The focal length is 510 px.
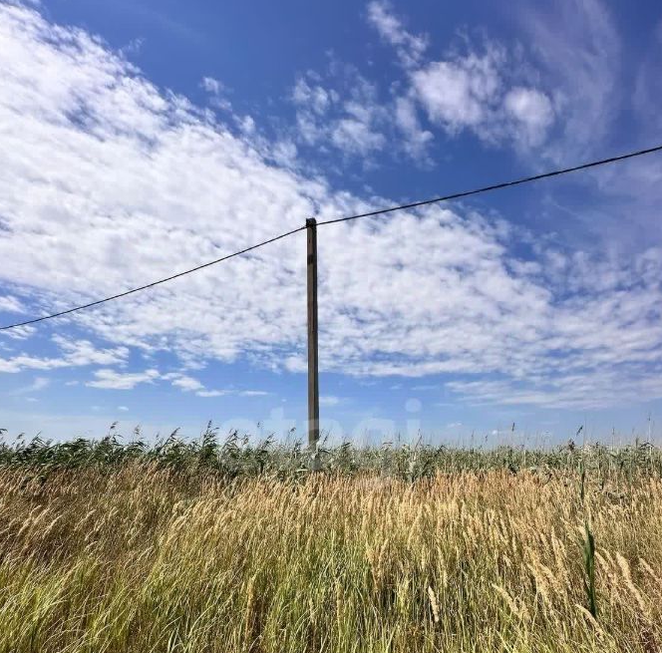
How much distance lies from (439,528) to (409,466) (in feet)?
22.2

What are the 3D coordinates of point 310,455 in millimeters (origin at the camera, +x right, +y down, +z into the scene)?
(-430, 2690, 10665)

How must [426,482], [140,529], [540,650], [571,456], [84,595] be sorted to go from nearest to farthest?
[540,650], [84,595], [140,529], [426,482], [571,456]

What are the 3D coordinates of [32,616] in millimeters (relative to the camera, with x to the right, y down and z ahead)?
(-2239, 2180, 3811)

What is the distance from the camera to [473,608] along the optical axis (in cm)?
439

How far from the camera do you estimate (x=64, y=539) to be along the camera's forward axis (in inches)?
254

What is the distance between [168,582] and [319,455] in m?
6.41

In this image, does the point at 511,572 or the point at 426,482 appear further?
the point at 426,482

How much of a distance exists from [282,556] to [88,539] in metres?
2.80

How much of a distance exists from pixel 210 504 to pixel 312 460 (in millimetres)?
4453

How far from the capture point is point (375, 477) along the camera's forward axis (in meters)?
10.8

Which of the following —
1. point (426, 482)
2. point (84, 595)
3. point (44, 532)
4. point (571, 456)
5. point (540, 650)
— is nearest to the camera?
point (540, 650)

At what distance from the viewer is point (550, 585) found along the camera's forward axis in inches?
177

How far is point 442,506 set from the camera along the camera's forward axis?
584 centimetres

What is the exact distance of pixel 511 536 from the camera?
549 cm

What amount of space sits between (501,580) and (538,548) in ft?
4.18

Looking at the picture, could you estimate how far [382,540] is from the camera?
476cm

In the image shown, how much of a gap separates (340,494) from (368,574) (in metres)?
2.82

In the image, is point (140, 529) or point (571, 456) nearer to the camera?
point (140, 529)

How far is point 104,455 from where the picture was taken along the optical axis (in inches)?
498

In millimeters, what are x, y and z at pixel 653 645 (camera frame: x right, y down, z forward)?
(2348, 2330, 3807)

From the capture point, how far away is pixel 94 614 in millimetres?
4107

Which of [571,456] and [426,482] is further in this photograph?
[571,456]
